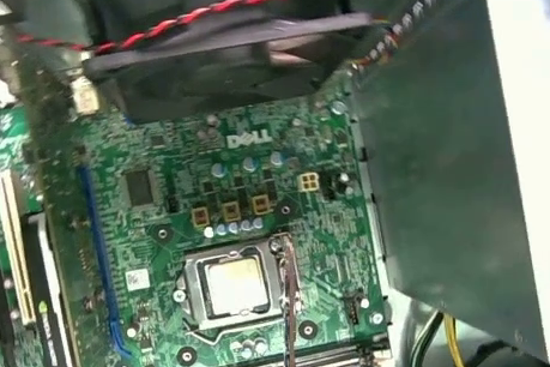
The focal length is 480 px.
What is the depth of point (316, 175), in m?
0.29
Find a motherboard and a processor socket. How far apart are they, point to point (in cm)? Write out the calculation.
Motherboard: pixel (121, 247), depth ~ 28.2 cm
Processor socket: pixel (230, 283), depth ~ 28.3 cm
Gap in the image plane ~ 6.8 cm
Depth gap = 28.3 - 28.2 = 0.1 cm
Straight-line distance = sqrt(gap in the image plane**2 + depth gap**2) = sqrt(6.8**2 + 0.1**2) = 6.8 cm
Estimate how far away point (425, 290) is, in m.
0.25
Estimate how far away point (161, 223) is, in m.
0.28
